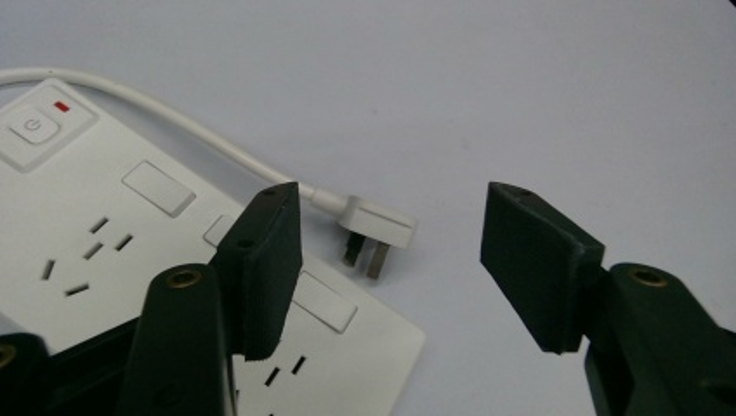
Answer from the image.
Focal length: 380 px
At what distance from the camera does the strip at (105, 234) appear? Report lengths in mm. Roughly is fine. Write numbers in words.
one hundred fifty-four millimetres
How far does the surface at (554, 326) lie from the point of view of this shot? Report lengths in mm. Roughly is fine. Write numbers in words.
eighty millimetres
Order the surface at (714, 47) and the plug at (377, 227) by distance to the camera: which is closest?
the plug at (377, 227)
From the camera, how far is the surface at (160, 118)? Report lengths in mm. Roughly is fine. Write numbers in words.
two hundred four millimetres
Could you estimate how much farther the surface at (523, 397) is from the camera than the surface at (13, 248)? Report lengths in mm. Roughly is fine. Write numbers in words.
forty-nine millimetres
Say the depth of the surface at (514, 377). Report lengths in mm. Roughly is fine. Write numbers in words.
one hundred ninety-six millimetres
